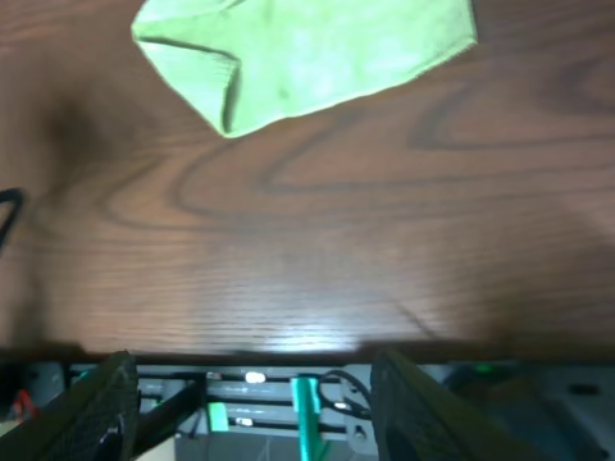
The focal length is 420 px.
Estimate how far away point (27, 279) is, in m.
0.505
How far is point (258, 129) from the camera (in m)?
0.384
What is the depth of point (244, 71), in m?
0.389
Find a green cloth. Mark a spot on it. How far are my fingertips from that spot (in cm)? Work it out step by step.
Where the fingertips would meet: pixel (247, 381), depth ~ 9.5 cm
Green cloth: pixel (265, 59), depth ~ 38.0 cm
Ahead = object depth - fingertip depth = 38.0 - 9.5 = 28.5 cm
Right of the fingertips ~ 1.6 cm
Down from the fingertips ~ -19.0 cm
Straight-line distance = sqrt(ahead**2 + right**2 + down**2) = sqrt(28.5**2 + 1.6**2 + (-19.0)**2) = 34.3 cm
